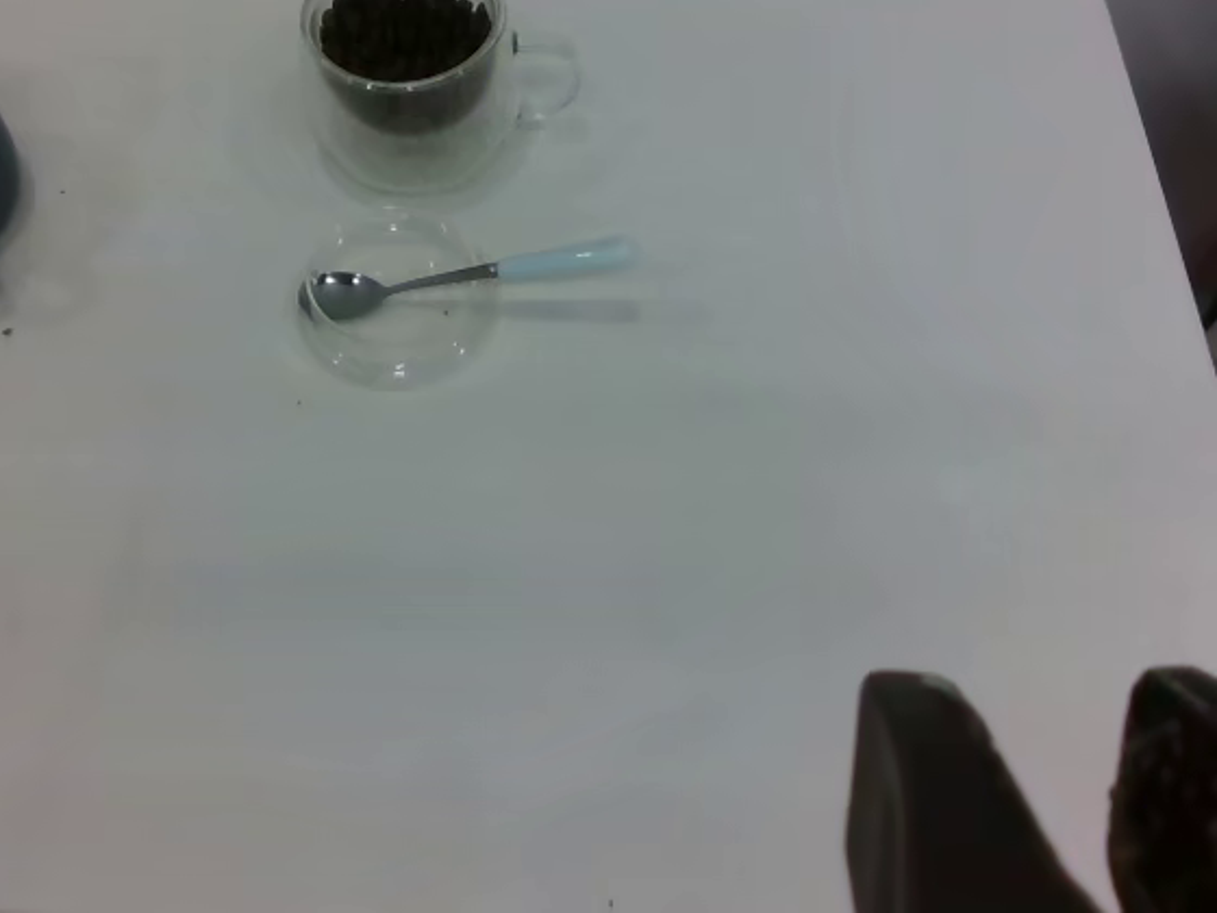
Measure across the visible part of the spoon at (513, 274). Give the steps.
Actual span ≈ 14.6 cm
Edge pixels: (298, 301), (632, 260)
Span in the image = √((632 − 298)² + (301 − 260)²) = 337 px
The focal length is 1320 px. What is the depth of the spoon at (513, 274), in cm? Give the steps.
Distance = focal length × actual span ÷ span in the image = 1320 × 14.6 ÷ 337 = 57.2 cm
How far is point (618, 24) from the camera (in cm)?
64.7
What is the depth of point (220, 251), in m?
0.582
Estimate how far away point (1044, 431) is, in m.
0.527
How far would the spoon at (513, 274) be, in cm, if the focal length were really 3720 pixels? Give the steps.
Distance = focal length × actual span ÷ span in the image = 3720 × 14.6 ÷ 337 = 161.2 cm
